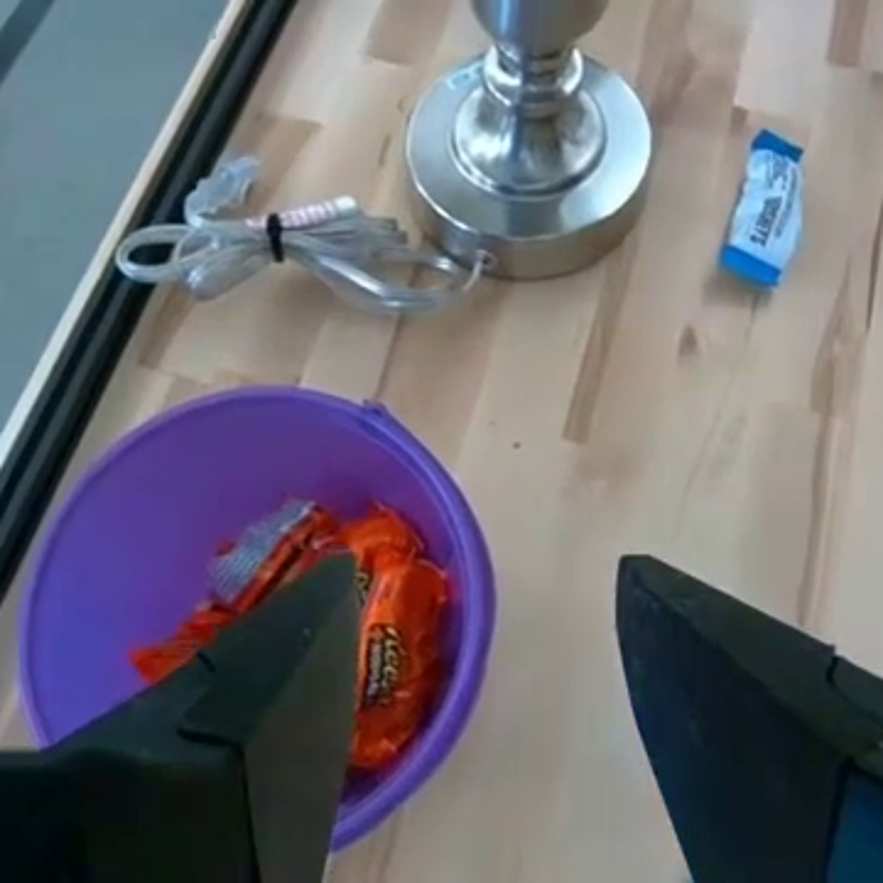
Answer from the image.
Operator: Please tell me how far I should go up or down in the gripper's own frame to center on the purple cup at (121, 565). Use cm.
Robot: 8.4 cm down
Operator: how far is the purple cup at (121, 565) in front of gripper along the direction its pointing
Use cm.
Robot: 16.1 cm
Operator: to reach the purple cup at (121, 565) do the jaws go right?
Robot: No
